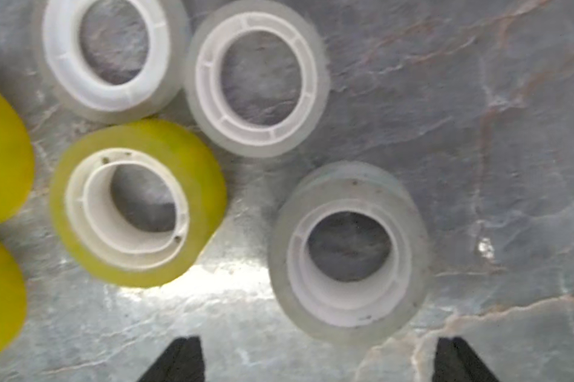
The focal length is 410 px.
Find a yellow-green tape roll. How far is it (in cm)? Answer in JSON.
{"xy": [131, 257], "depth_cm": 12.4}
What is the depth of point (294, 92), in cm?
12.7
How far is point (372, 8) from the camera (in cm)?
12.2
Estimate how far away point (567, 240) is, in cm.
12.8
